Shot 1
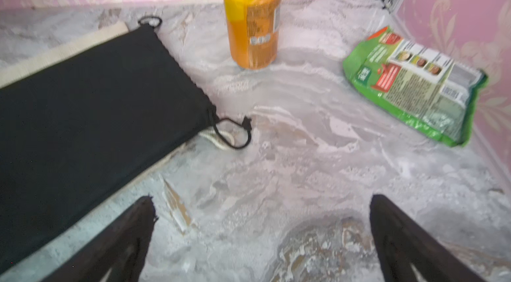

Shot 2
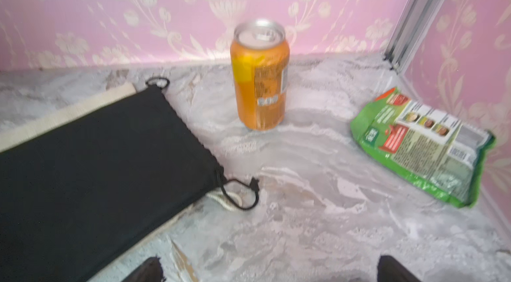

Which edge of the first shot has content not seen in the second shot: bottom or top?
Bottom.
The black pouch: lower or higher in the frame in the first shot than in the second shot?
Higher.
